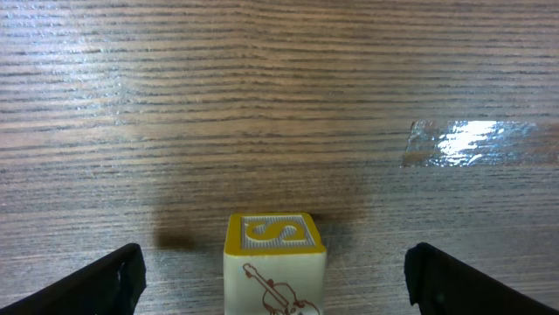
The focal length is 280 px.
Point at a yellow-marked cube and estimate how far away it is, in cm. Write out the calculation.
Pixel: (274, 253)
Edge pixels: (224, 263), (325, 263)
Span in the image = 325 - 224 = 101 px
Physical span ≈ 2.9 cm
Distance = focal length · physical span / span in the image = 280 · 2.9 / 101 = 8.0 cm
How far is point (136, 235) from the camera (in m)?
0.105
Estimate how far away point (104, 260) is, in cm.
7.8
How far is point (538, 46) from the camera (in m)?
0.105
